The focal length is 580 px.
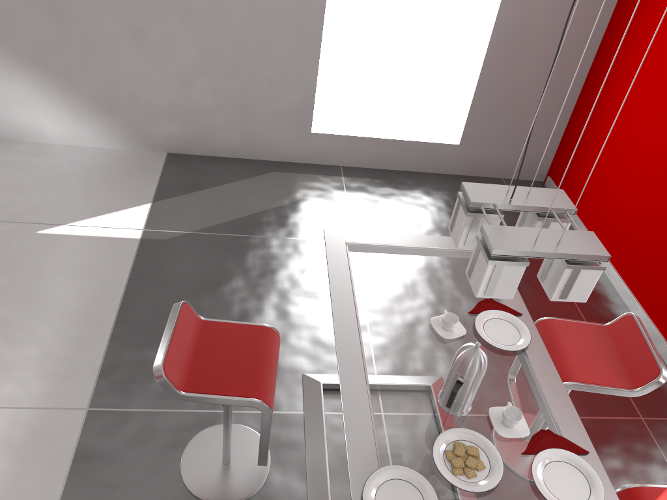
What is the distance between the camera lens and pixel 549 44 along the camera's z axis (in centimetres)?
455

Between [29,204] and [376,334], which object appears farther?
[29,204]

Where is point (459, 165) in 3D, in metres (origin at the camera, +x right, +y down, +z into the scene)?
(1.13, -0.76, 5.18)

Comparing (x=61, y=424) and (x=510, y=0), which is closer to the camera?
(x=61, y=424)

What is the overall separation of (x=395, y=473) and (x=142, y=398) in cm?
172

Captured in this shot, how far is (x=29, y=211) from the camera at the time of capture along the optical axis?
4017 mm

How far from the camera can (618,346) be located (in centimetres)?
260

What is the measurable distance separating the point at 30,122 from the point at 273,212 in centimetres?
212

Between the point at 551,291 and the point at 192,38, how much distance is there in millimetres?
3686

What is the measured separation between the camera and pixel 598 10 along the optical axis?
4419 millimetres

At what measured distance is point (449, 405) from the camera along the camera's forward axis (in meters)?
1.78

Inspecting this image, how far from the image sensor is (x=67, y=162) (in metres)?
4.57

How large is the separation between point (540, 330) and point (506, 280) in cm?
140

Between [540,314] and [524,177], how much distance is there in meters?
1.86

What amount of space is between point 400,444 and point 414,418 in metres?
0.11

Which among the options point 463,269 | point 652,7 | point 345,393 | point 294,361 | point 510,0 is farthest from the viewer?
point 510,0

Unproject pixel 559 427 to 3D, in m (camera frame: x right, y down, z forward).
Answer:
(0.74, 0.58, 1.88)

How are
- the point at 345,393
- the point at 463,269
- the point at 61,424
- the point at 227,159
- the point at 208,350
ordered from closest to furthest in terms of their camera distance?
the point at 345,393 → the point at 208,350 → the point at 463,269 → the point at 61,424 → the point at 227,159

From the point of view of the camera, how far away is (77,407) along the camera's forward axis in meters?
2.85

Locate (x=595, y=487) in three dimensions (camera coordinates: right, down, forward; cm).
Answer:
(78, 70, 171)

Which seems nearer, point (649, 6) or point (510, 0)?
point (649, 6)

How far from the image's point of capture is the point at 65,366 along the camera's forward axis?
303 centimetres

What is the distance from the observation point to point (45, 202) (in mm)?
4120
